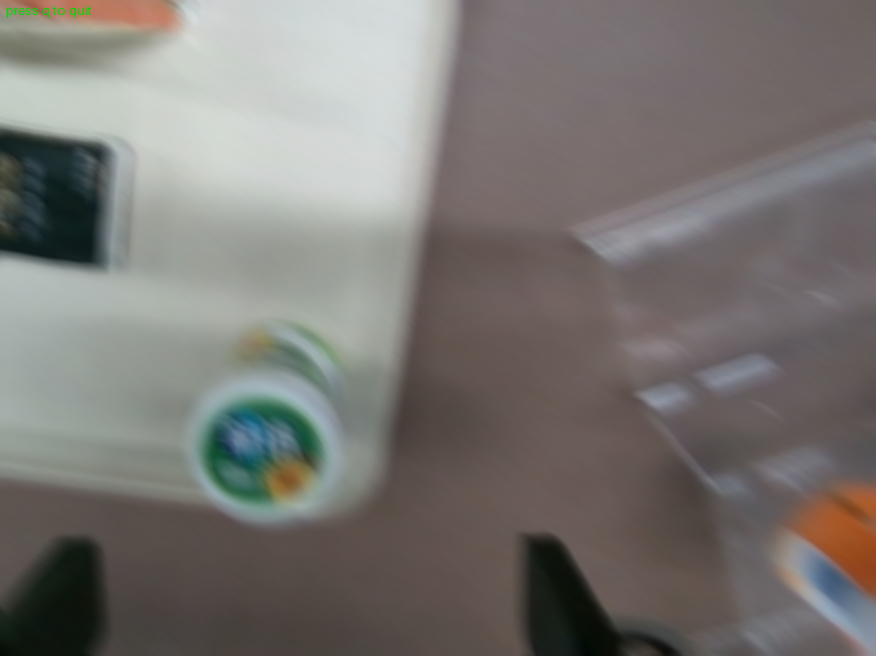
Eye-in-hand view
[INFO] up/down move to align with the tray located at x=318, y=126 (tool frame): up: 10.6cm
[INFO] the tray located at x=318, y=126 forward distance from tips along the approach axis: 17.9cm
